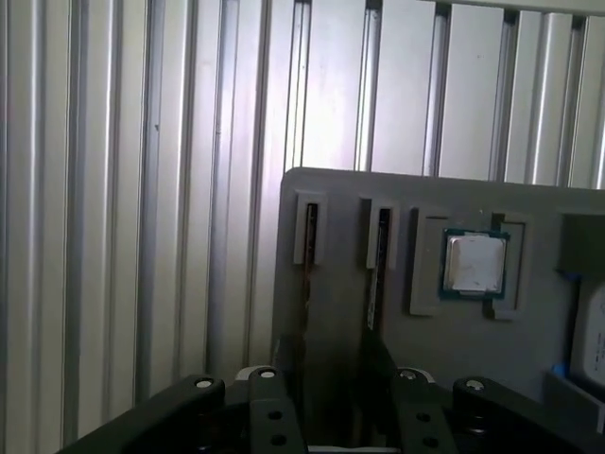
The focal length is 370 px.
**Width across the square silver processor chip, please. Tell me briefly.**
The breadth of the square silver processor chip is about 3.2 cm.

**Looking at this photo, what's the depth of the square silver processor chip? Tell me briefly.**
The square silver processor chip lies at roughly 19.6 cm from the camera.

